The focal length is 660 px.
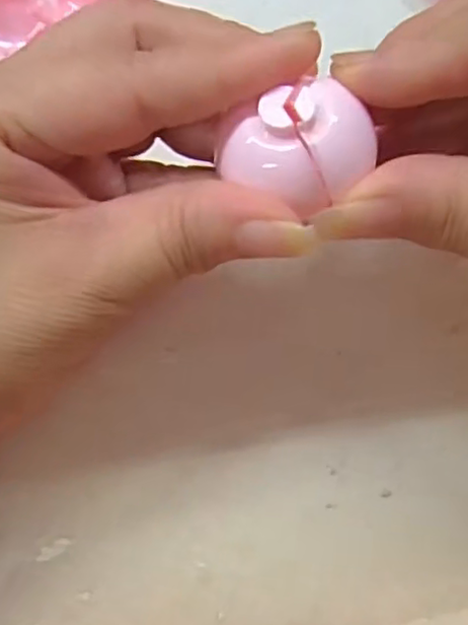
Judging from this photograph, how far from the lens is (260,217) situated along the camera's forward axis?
0.455 feet

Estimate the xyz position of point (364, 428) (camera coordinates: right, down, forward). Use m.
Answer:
(0.044, 0.039, 0.218)

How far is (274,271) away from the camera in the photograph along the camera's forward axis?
21.5 centimetres

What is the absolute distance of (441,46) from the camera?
0.132 m

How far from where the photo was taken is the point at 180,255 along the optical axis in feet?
0.477

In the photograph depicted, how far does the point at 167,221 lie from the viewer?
0.143m

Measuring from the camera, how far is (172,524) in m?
0.214

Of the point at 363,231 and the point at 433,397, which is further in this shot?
the point at 433,397

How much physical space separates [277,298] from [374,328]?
34 millimetres

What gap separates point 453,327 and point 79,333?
132 mm

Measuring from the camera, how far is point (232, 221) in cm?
14.1

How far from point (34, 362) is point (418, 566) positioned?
0.492 feet

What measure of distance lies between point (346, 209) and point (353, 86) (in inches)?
1.03

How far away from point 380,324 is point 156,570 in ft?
0.356

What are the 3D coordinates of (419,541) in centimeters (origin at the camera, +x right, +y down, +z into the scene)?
(6.3, 7.7, 21.9)

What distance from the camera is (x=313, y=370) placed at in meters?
0.217

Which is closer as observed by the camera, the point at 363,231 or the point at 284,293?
the point at 363,231

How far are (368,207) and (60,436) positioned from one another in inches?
4.84

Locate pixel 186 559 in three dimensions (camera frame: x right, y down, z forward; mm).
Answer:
(-15, 80, 215)

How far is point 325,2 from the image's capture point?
0.699 ft
